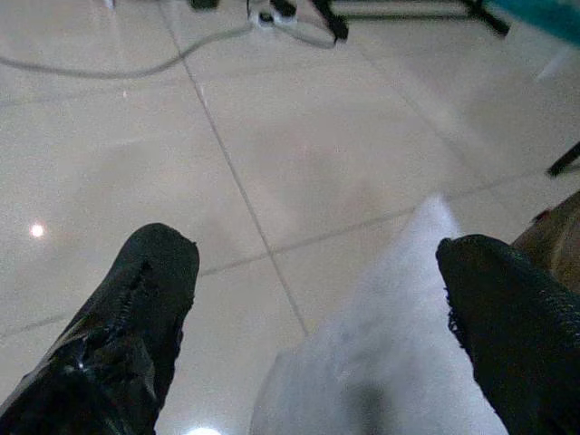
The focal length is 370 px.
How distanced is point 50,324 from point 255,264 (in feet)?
1.107

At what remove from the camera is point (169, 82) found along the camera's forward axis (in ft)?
3.138

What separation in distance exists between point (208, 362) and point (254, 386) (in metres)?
0.079

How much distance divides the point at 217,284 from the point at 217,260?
48 mm

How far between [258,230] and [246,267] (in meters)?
0.086

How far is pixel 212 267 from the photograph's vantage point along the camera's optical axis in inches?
26.43

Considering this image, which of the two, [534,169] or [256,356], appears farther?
[534,169]

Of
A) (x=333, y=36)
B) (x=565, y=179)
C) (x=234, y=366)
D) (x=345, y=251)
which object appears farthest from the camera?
(x=333, y=36)

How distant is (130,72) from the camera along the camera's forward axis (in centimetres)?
95.8

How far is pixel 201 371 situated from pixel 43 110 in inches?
27.87

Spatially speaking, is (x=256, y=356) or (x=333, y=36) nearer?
(x=256, y=356)

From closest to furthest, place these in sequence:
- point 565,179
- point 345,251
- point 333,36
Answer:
point 345,251
point 565,179
point 333,36

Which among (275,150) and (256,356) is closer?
(256,356)

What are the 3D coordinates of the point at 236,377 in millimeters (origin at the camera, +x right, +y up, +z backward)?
(-84, -248, -563)

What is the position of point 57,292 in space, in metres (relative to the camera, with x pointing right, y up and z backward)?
(-0.385, -0.128, -0.609)

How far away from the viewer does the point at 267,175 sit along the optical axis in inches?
32.23

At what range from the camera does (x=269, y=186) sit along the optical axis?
801mm

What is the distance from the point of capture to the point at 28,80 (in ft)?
2.953

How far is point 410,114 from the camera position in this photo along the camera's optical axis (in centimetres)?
100.1

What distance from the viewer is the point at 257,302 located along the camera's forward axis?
0.642m

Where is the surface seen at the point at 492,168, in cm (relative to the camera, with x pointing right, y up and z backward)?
(49.9, 11.5, -91.6)

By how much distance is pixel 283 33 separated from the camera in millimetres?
1168

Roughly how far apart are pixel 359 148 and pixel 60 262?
0.669 m
